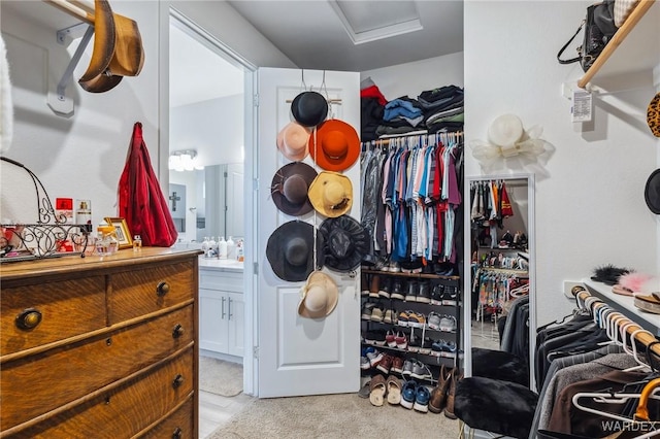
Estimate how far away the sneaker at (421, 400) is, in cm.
213.5
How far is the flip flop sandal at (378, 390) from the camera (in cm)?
224.8
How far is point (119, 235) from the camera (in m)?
1.253
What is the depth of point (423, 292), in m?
2.469
